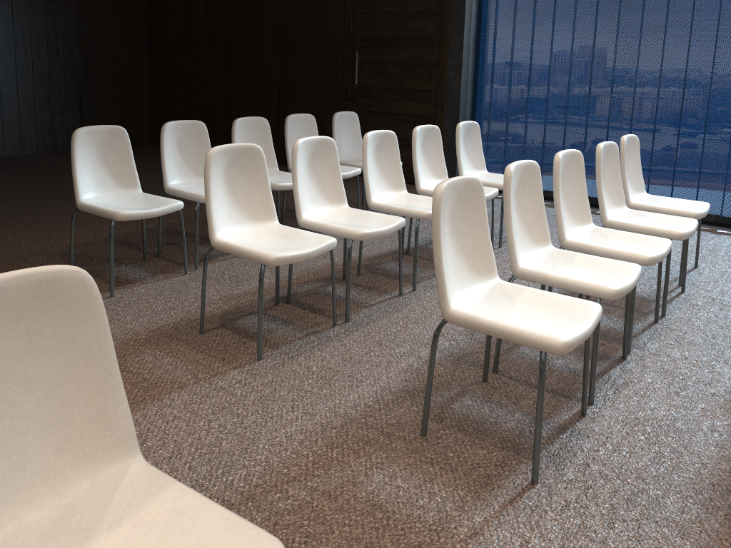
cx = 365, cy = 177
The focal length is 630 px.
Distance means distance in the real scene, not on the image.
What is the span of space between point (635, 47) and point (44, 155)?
7334mm

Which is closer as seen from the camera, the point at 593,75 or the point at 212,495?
the point at 212,495

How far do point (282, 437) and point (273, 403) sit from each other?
9.1 inches

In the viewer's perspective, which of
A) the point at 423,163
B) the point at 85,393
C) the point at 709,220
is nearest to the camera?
the point at 85,393

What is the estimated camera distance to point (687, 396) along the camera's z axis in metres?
2.57

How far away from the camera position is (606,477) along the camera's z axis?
2.04 m

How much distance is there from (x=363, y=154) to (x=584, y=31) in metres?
3.22

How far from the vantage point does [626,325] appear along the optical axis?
112 inches

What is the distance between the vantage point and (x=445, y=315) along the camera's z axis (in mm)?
2163

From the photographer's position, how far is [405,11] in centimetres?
693

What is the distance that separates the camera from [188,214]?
5395mm

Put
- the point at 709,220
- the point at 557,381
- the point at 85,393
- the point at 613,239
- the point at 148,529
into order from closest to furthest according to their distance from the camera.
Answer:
the point at 148,529, the point at 85,393, the point at 557,381, the point at 613,239, the point at 709,220

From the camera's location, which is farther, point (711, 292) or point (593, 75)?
point (593, 75)

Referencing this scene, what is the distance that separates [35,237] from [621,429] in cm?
405

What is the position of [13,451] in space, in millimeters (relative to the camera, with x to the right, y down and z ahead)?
(-645, 503, 1148)

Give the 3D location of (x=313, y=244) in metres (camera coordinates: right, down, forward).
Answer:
(-0.24, 0.32, 2.94)

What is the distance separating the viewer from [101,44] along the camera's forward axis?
29.8 ft

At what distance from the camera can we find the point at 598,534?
1.78 metres

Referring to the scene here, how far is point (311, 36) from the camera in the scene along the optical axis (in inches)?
303

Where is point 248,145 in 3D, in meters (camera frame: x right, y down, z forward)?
(-0.59, -0.16, 3.17)

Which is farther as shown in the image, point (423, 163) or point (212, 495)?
point (423, 163)

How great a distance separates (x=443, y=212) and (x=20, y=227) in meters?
3.93

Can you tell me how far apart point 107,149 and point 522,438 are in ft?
9.50
